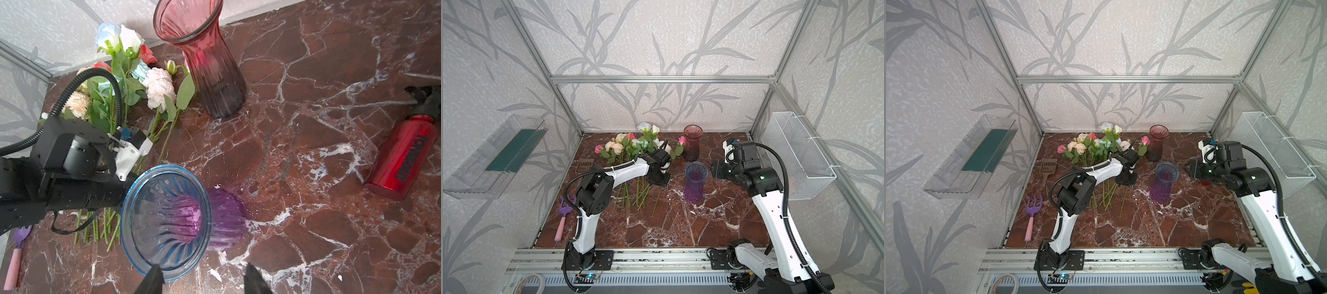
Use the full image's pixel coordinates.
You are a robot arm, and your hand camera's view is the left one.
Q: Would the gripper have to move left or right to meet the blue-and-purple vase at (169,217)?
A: Left
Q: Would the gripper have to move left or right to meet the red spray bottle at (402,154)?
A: Right
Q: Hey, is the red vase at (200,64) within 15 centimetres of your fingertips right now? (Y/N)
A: N
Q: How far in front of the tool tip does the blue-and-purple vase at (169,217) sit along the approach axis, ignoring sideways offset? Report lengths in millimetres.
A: 121 millimetres
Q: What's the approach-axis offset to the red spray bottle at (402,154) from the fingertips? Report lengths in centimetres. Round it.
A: 18 centimetres
